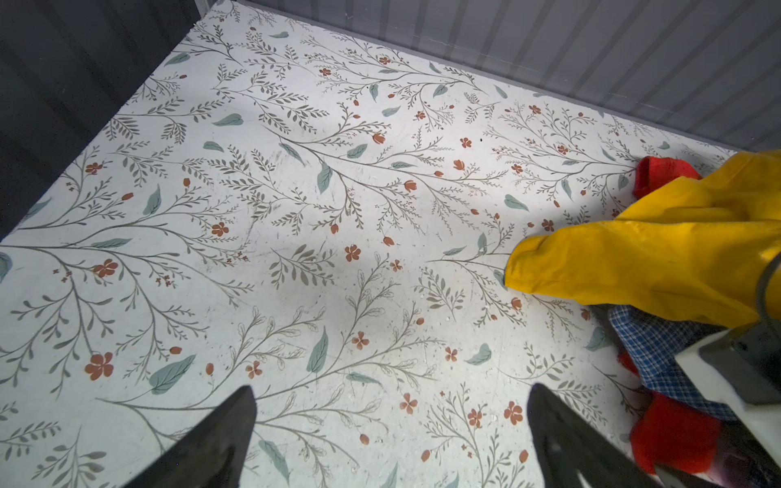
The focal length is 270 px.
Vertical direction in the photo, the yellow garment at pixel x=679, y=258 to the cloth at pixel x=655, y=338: down.
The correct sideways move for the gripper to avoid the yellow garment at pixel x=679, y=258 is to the left.
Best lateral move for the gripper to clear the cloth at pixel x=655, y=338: left.
